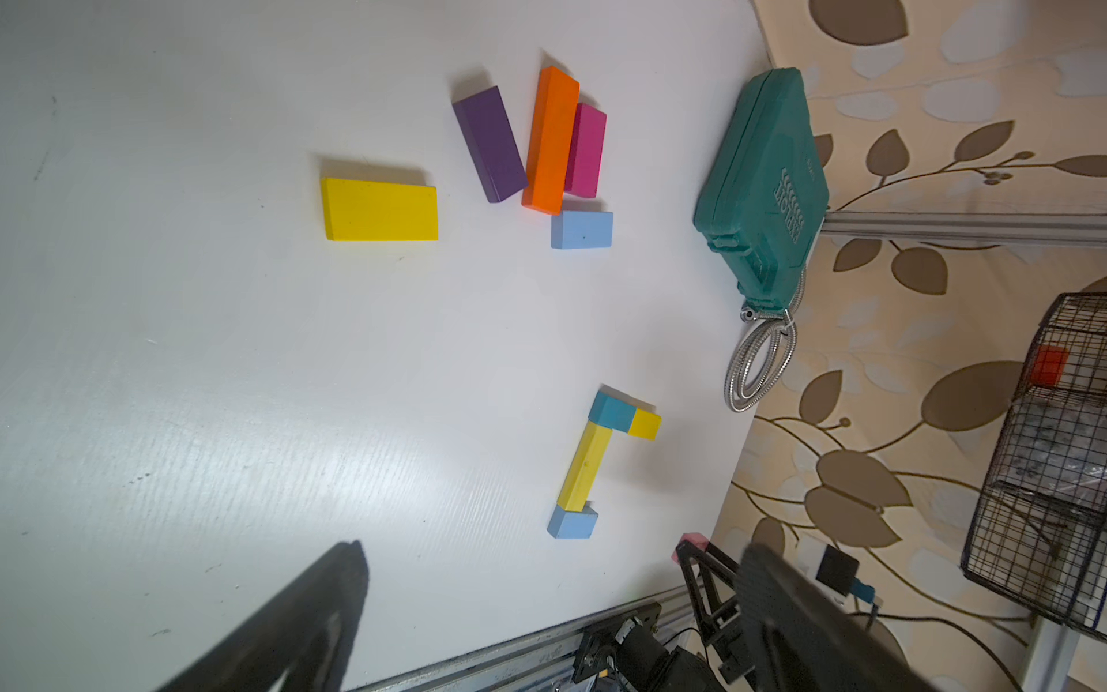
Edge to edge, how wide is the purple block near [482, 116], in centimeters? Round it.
approx. 3 cm

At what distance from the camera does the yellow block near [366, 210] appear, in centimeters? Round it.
approx. 21 cm

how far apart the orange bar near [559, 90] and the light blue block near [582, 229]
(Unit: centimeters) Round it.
approx. 9 cm

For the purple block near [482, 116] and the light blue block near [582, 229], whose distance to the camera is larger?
the light blue block

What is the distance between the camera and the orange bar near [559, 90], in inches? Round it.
approx. 11 in

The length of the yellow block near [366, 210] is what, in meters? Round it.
approx. 0.06 m

